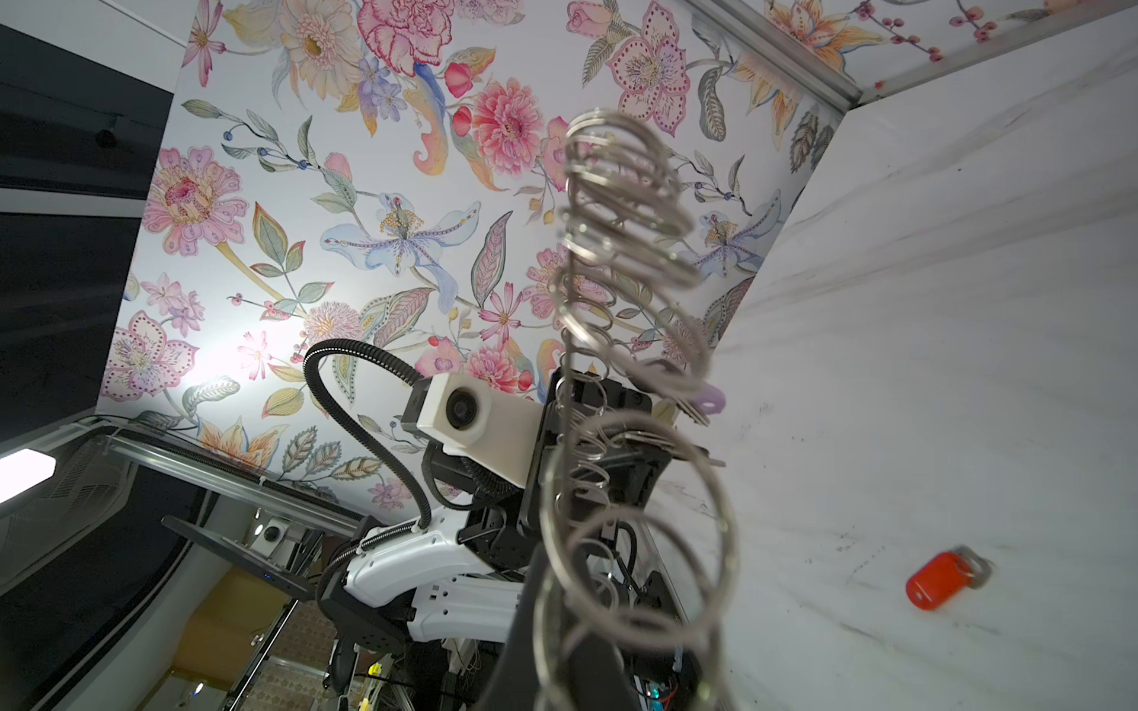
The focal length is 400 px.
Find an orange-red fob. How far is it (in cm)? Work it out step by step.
Position in the image: (938, 581)
Edges: (911, 600), (965, 560)
Size in pixels = √((965 − 911)² + (600 − 560)²) = 67 px
True size ≈ 4.8 cm
Distance from the camera = focal length × true size / size in pixels = 400 × 4.8 / 67 = 28.7 cm
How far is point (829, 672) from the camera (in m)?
0.340
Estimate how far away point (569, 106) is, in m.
0.652
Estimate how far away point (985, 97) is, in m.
0.424
